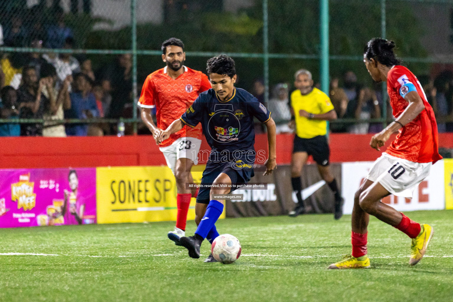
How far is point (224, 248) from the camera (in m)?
9.71
